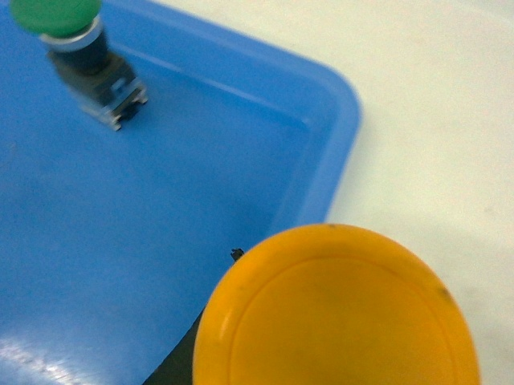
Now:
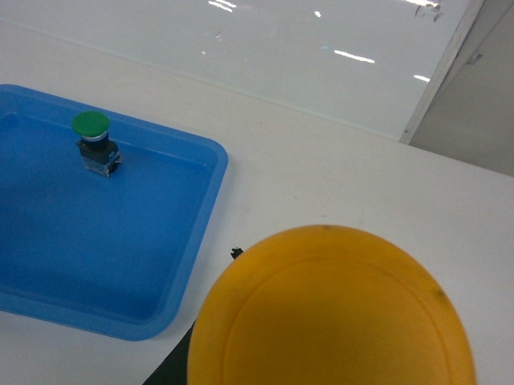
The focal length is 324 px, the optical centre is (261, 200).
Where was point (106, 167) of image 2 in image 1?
[109, 110]
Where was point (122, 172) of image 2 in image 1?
[146, 121]
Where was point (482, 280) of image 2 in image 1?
out of view
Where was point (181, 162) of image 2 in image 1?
[261, 110]
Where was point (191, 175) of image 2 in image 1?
[277, 139]
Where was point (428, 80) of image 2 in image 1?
out of view
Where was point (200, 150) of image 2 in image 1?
[301, 88]
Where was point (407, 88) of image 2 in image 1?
out of view
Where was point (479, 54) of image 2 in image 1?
out of view
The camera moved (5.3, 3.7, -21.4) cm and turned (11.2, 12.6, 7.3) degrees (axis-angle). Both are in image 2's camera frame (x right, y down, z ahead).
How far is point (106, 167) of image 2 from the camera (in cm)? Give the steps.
Same point in image 1: (109, 110)
Lens distortion: small
Corrected for the turn = (109, 110) rotated by (-11.2, -12.6, -7.3) degrees = (9, 194)
Disparity in x = 9 − 106 = -97 px
Pixels from centre = 9 − 261 = -252 px
Depth = (focal length × move right − pixels from centre × move ahead) / disparity = (324 × 5.3 − (-252) × (-21.4)) / (-97) = (1717.2 − 5392.8) / (-97) = -3675.6 / (-97) = 37.9 cm
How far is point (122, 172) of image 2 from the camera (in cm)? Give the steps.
Same point in image 1: (146, 121)
Lens distortion: small
Corrected for the turn = (146, 121) rotated by (-11.2, -12.6, -7.3) degrees = (56, 202)
Disparity in x = 56 − 122 = -66 px
Pixels from centre = 56 − 261 = -205 px
Depth = (focal length × move right − pixels from centre × move ahead) / disparity = (324 × 5.3 − (-205) × (-21.4)) / (-66) = (1717.2 − 4387) / (-66) = -2669.8 / (-66) = 40.5 cm
